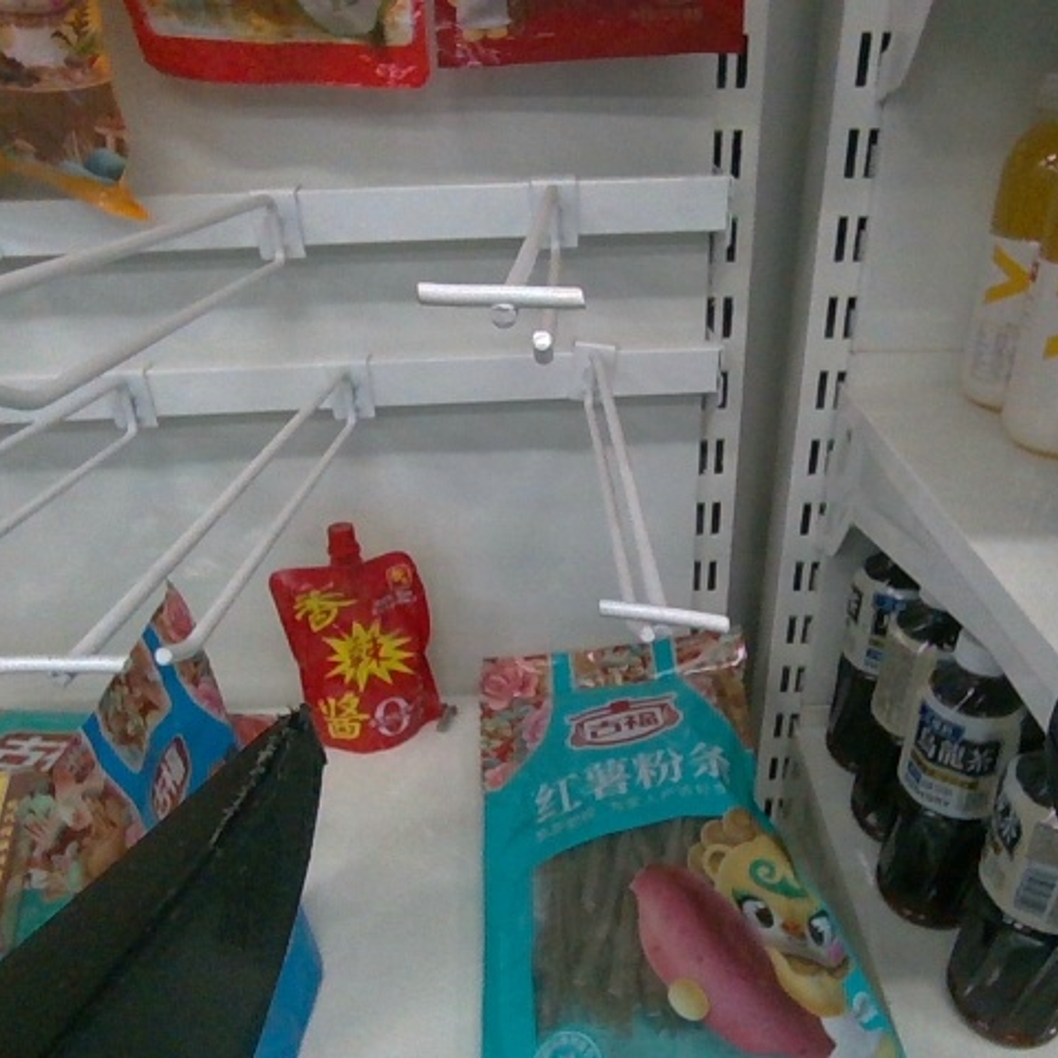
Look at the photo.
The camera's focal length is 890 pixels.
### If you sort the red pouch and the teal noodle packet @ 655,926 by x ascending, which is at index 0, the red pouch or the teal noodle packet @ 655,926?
the red pouch

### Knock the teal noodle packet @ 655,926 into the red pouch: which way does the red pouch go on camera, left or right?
left

